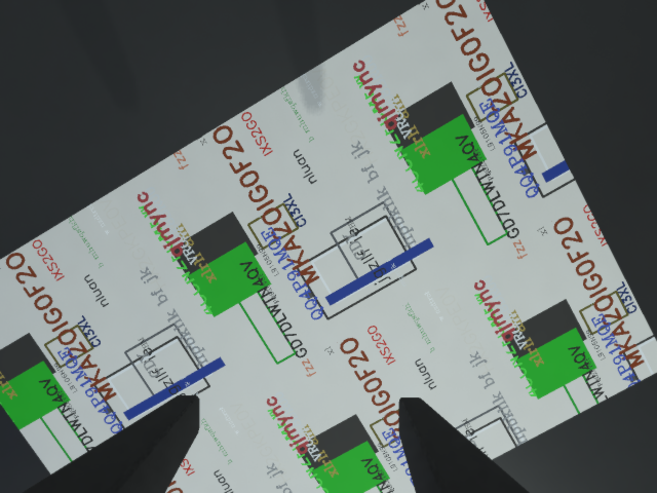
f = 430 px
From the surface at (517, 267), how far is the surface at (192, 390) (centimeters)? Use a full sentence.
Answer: The estimated distance from the surface at (192, 390) to the surface at (517, 267) is 17 centimeters.
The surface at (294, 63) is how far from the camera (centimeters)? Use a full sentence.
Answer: The z-distance from the camera to the surface at (294, 63) is 20 centimeters.
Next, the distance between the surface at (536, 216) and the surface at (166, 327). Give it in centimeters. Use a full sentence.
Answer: As the crow flies, the surface at (536, 216) to the surface at (166, 327) is 19 centimeters.
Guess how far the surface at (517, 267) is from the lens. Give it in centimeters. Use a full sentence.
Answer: In this image, the depth of the surface at (517, 267) is roughly 21 centimeters.
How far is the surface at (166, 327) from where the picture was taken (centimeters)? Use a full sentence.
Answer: The range from the camera to the surface at (166, 327) is 21 centimeters.
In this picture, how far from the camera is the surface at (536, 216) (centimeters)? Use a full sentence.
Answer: The estimated depth of the surface at (536, 216) from the camera is 21 centimeters.
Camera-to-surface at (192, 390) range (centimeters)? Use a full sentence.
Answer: The depth of the surface at (192, 390) is 22 centimeters.
